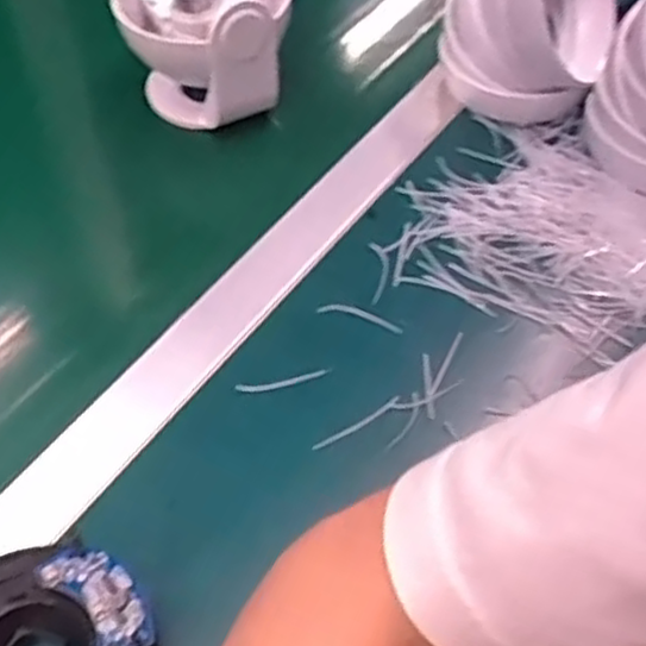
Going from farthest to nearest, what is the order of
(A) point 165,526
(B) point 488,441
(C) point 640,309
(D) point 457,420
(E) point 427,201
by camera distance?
(E) point 427,201 > (C) point 640,309 > (D) point 457,420 > (A) point 165,526 > (B) point 488,441

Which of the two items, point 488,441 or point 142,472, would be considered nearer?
point 488,441

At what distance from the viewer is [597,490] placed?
21.4cm

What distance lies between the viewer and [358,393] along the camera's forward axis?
1.543 ft

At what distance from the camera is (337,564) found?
26.9 centimetres

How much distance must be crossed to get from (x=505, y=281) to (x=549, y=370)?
0.071m

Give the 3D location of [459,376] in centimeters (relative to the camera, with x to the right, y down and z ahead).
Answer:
(7.7, 3.0, 47.9)

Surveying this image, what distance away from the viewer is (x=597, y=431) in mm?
215

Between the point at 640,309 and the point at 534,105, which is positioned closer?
the point at 640,309

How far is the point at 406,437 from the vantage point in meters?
0.455

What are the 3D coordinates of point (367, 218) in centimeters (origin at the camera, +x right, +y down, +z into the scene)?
(2.9, -6.7, 55.9)

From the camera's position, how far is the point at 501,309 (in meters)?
0.517

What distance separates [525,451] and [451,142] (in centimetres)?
41.7

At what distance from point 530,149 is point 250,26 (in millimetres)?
210

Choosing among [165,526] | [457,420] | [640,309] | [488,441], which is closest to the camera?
[488,441]

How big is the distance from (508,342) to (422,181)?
0.139 m

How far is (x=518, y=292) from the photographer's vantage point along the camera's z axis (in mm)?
528

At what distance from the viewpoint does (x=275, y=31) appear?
0.584 metres

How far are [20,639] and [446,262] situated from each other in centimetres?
32.3

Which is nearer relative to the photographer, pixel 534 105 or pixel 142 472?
pixel 142 472

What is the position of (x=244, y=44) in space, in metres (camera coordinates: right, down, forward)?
(-0.050, -0.178, 0.570)

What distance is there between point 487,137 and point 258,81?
6.60 inches

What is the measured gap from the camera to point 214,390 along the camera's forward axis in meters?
0.466
